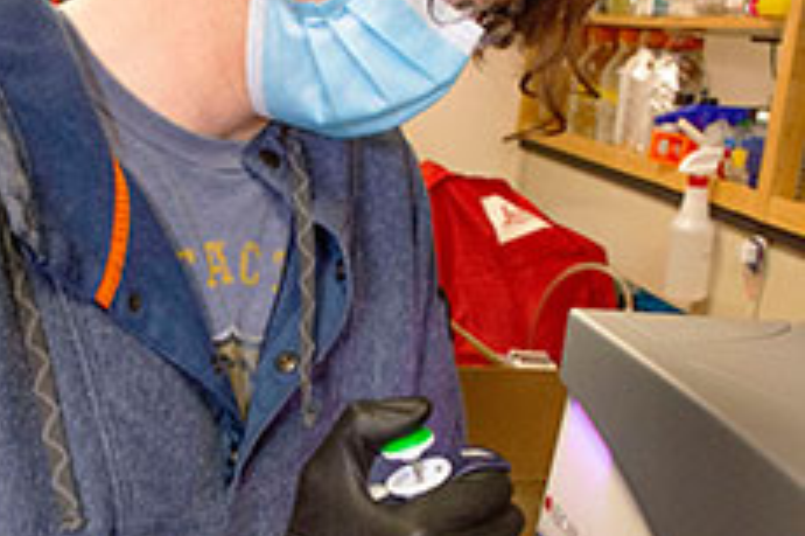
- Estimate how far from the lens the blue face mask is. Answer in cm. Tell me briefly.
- Maybe 81.0 cm.
